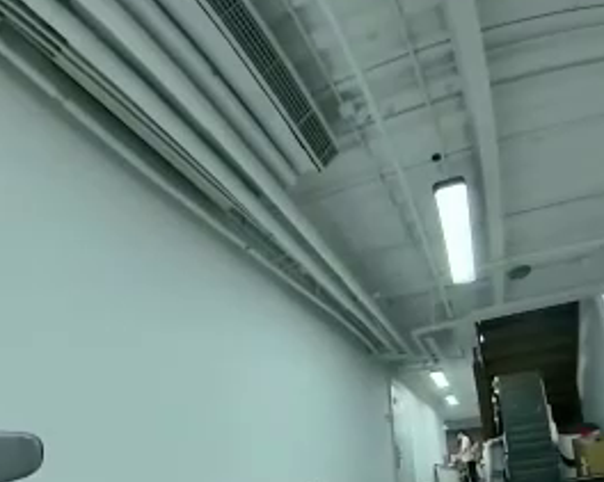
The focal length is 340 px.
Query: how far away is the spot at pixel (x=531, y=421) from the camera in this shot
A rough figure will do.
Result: 2.41 m
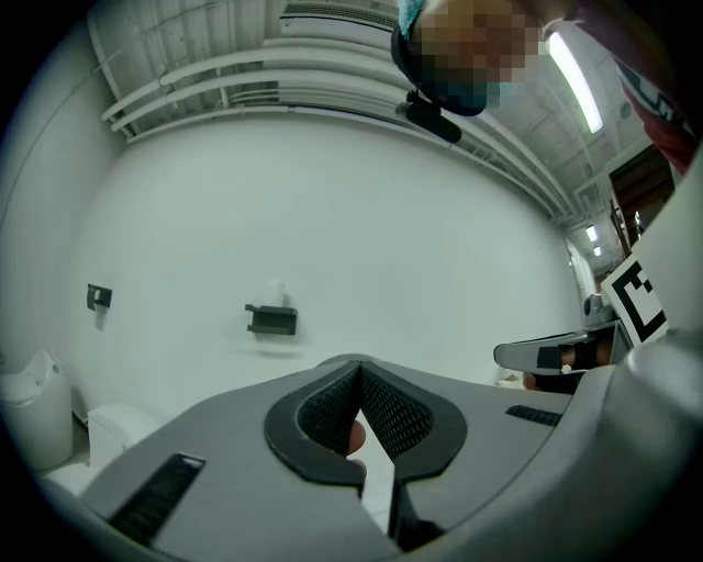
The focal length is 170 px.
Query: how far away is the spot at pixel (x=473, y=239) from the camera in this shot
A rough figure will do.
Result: 0.91 m
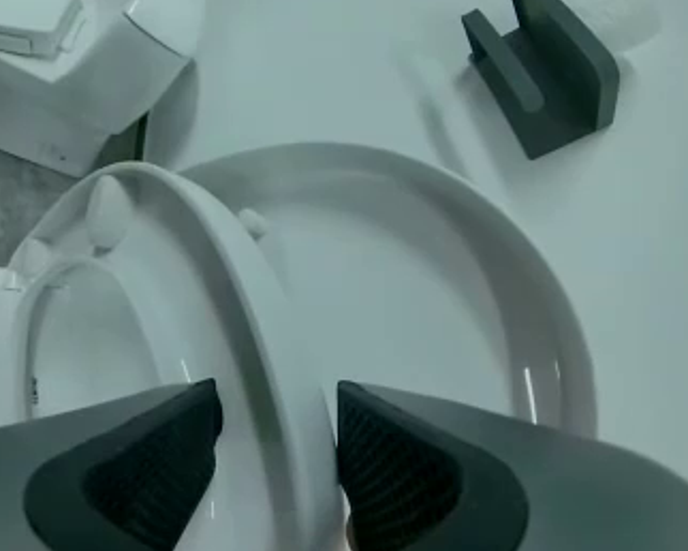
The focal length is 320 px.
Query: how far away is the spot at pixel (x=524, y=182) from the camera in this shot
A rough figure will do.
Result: 0.31 m
